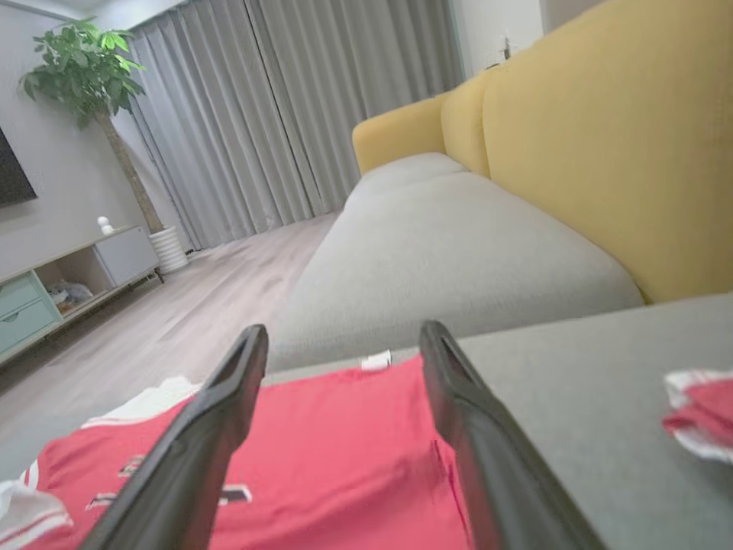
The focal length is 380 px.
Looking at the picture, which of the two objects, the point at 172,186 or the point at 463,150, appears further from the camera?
the point at 172,186

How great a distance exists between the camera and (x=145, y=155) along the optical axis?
3567mm

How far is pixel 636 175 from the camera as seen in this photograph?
512 millimetres

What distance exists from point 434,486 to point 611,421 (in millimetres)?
116

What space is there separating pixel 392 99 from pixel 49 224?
278.5 cm

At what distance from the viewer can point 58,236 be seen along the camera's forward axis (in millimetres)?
2413

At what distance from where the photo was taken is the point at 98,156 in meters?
2.92

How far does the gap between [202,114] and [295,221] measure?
50.07 inches

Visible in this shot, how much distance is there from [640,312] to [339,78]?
3.44 meters

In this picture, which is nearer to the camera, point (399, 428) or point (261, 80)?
point (399, 428)

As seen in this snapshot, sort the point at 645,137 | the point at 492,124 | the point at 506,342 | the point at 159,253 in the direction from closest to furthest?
the point at 506,342
the point at 645,137
the point at 492,124
the point at 159,253

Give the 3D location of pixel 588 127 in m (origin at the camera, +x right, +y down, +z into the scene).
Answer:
(0.342, -0.226, 0.619)

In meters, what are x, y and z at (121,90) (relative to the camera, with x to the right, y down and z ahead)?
(-1.763, -1.335, 2.660)

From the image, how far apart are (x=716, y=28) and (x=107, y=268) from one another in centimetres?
283.2

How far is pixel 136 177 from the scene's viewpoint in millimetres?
2958

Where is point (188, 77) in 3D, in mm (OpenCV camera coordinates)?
(-1582, -1761, 3360)

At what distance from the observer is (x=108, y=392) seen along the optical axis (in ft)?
4.33

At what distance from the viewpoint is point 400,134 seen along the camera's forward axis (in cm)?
262.1

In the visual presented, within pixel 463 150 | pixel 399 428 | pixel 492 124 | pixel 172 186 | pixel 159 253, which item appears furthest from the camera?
pixel 172 186

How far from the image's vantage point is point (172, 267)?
311.1 centimetres

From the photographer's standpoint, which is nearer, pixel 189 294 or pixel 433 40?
pixel 189 294

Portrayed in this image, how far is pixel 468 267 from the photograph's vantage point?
57.7 cm

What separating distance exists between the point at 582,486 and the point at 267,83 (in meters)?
3.75
